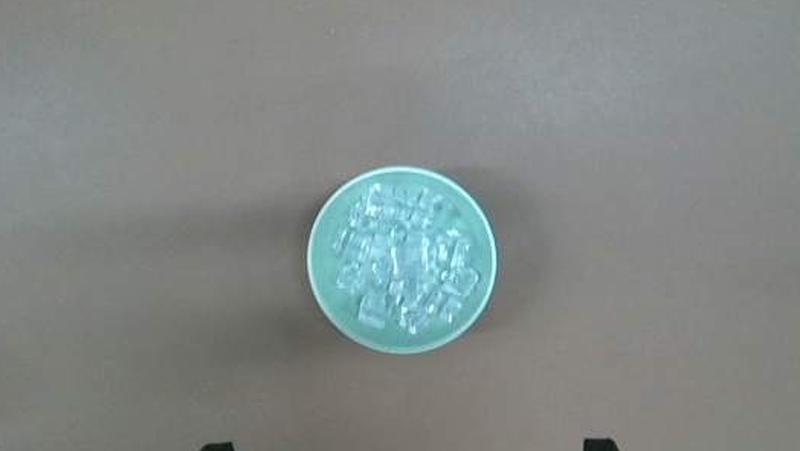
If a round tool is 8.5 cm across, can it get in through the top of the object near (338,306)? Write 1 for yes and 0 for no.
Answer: 1
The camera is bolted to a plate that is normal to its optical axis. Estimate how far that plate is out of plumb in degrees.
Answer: 80
